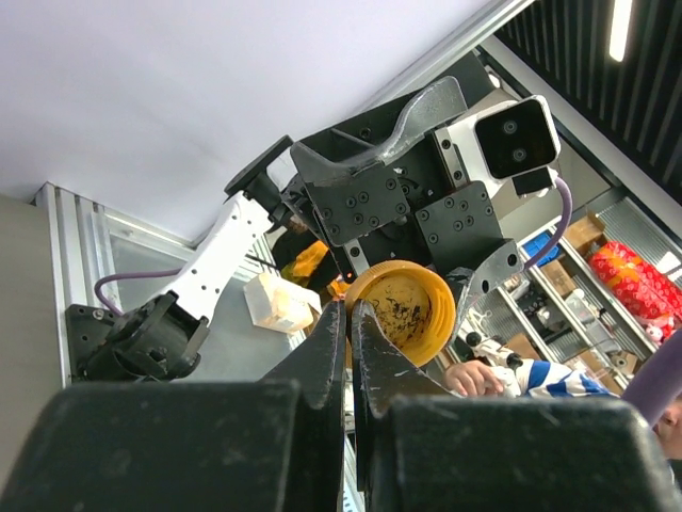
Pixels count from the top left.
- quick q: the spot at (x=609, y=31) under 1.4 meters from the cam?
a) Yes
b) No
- b
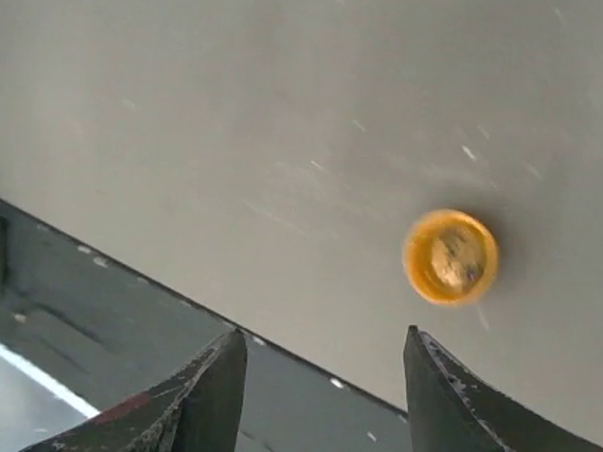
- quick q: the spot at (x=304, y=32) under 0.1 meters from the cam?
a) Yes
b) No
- b
